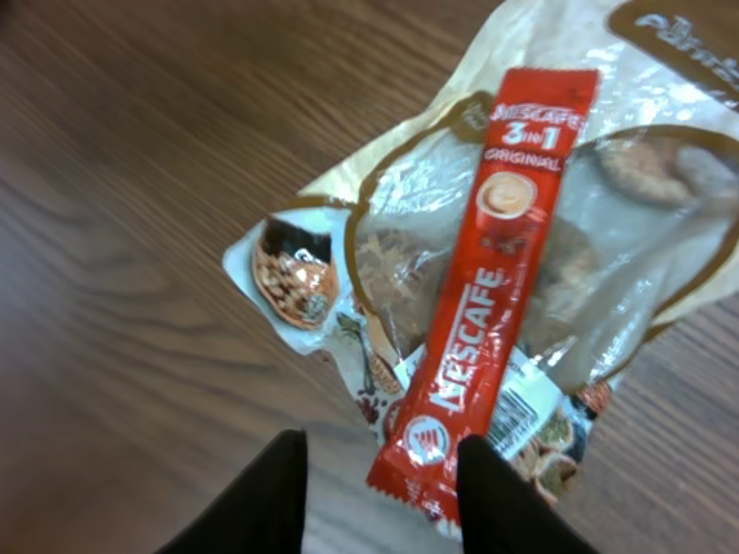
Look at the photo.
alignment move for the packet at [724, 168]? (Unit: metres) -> 0.112 to the right, 0.035 up
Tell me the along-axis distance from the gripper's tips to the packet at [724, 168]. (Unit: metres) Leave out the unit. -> 0.093
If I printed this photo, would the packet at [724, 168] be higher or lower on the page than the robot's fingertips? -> higher
